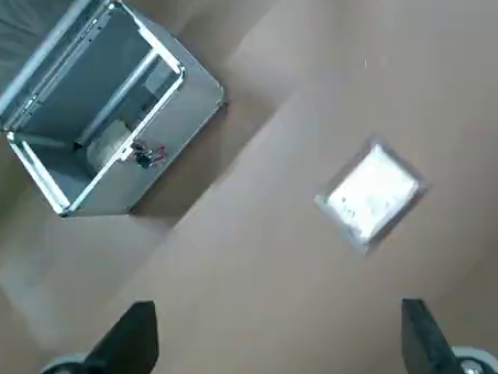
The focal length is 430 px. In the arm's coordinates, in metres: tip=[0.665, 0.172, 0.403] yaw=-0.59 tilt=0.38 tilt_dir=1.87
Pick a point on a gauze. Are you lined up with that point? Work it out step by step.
Gauze: at (371, 191)
Going straight down, the gripper lands at: (394, 234)
Gap right in the image ≈ -0.027 m
Gap up in the image ≈ 0.053 m
Image right, in the arm's axes = (cos(yaw), sin(yaw)) = (cos(-0.59), sin(-0.59)) = (0.831, -0.556)
Image up, in the arm's axes = (-sin(yaw), cos(yaw)) = (0.556, 0.831)
Move = gap right × image right + gap up × image up = -0.027 × (0.831, -0.556) + 0.053 × (0.556, 0.831) = (0.007, 0.059) m
New position = tip + move = (0.665, 0.172) + (0.007, 0.059) = (0.672, 0.231) m
Length of the move = √(0.007² + 0.059²) = 0.059 m
Lined up (within 0.02 m)? 0.059 ≥ 0.02, so no
